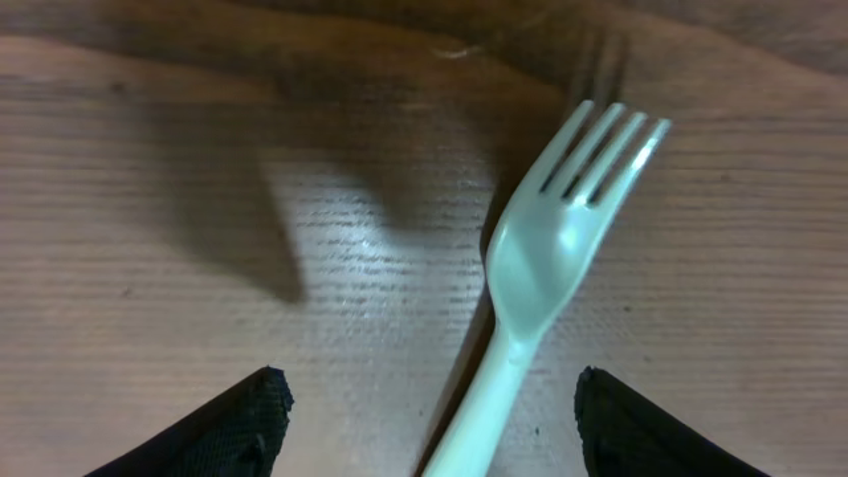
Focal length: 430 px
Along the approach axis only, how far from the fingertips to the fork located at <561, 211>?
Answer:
0.8 inches
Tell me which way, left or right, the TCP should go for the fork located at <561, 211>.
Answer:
Right
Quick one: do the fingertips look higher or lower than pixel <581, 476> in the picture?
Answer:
Higher
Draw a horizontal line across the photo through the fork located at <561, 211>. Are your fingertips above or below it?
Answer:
Below
